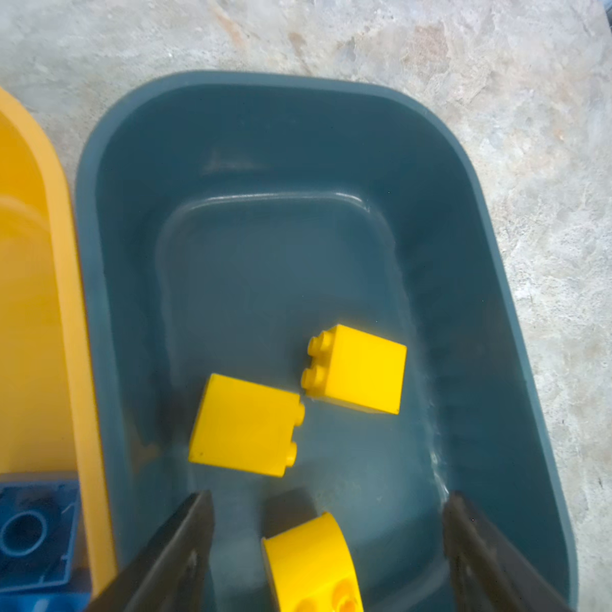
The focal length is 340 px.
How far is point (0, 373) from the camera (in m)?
0.140
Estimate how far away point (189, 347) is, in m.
0.165
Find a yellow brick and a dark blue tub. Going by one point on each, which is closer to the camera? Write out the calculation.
Yellow brick: at (248, 417), depth ≈ 14.0 cm
Dark blue tub: at (279, 205), depth ≈ 19.2 cm
Comparison: 14.0 < 19.2
Closer: yellow brick
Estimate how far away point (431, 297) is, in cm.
19.6
